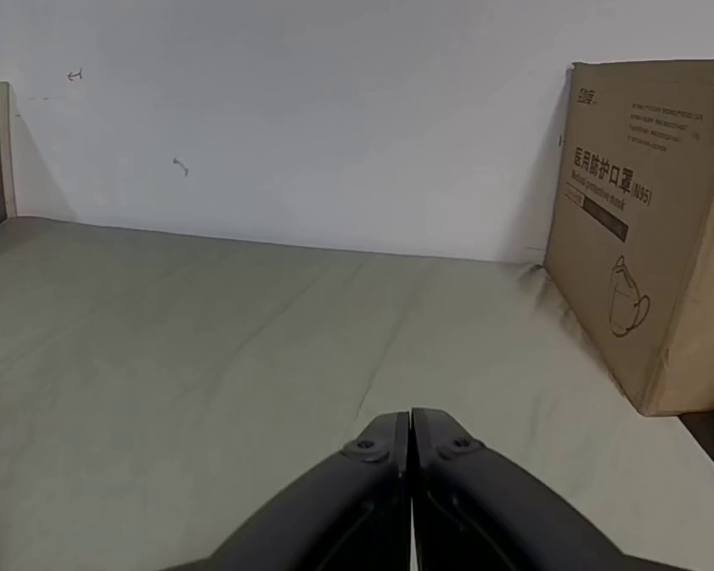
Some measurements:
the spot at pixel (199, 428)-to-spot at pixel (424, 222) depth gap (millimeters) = 582
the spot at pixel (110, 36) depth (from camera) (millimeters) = 1020
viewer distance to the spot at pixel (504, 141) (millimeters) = 1043
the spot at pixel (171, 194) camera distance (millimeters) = 1175
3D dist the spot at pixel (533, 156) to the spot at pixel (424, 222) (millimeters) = 308
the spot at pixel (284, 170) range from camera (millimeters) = 1122
